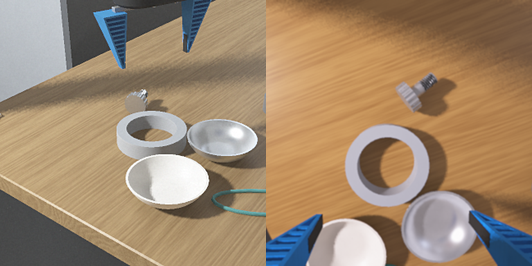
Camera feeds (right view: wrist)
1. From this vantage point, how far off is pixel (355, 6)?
Around 9.4in
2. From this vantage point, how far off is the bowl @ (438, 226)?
Around 11.1in
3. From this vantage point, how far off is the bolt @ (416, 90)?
Around 9.2in
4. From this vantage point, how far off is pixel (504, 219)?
Around 11.6in
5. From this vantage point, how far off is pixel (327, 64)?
Around 9.7in
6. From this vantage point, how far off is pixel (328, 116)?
Around 10.0in
